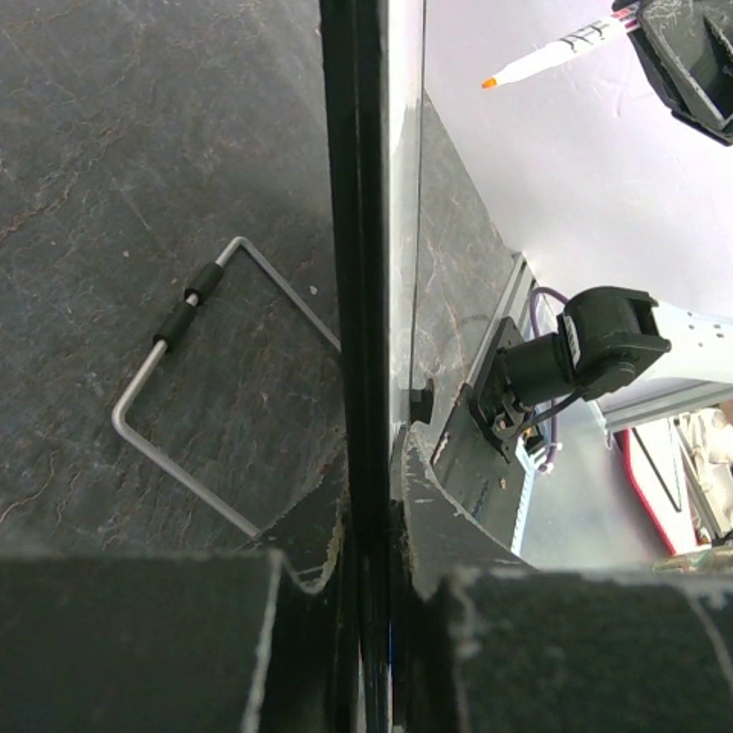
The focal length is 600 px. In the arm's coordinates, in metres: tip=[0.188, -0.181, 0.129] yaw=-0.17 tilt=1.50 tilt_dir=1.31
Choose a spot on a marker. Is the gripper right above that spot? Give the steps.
Marker: at (620, 23)
Spot straight below the gripper: (104, 548)
Gap right in the picture ≈ 0.075 m
Gap up in the picture ≈ 0.216 m
Picture right, in the arm's axes = (cos(yaw), sin(yaw)) = (cos(-0.17), sin(-0.17)) = (0.986, -0.169)
Picture up, in the arm's axes = (-sin(yaw), cos(yaw)) = (0.169, 0.986)
Move = gap right × picture right + gap up × picture up = 0.075 × (0.986, -0.169) + 0.216 × (0.169, 0.986) = (0.110, 0.200) m
New position = tip + move = (0.188, -0.181) + (0.110, 0.200) = (0.298, 0.019) m
Distance to move = √(0.110² + 0.200²) = 0.228 m
Lined up (within 0.02 m)? 0.228 ≥ 0.02, so no
